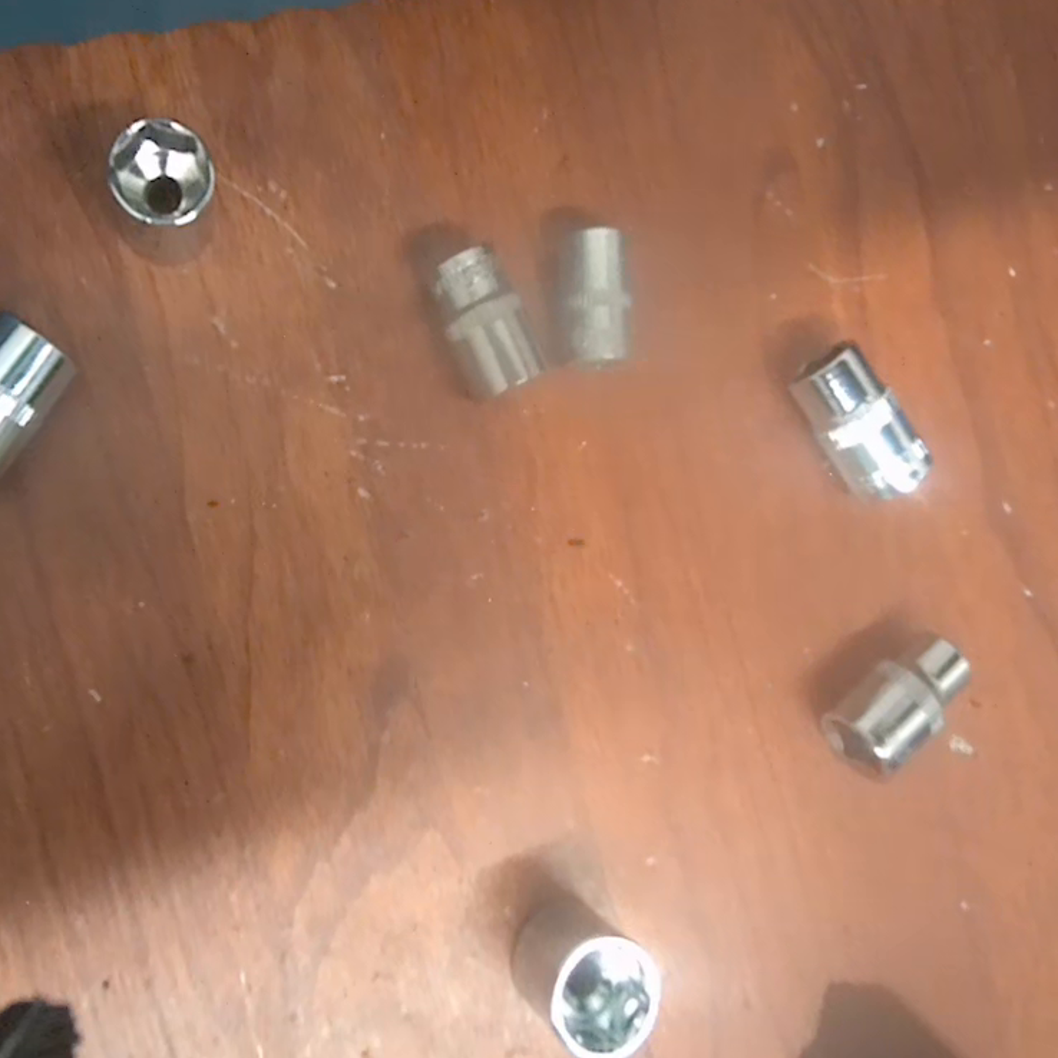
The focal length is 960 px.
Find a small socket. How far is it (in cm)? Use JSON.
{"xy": [480, 306], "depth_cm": 17.8}
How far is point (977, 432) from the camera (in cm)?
21.8
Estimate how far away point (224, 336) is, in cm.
17.7
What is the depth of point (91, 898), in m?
0.16
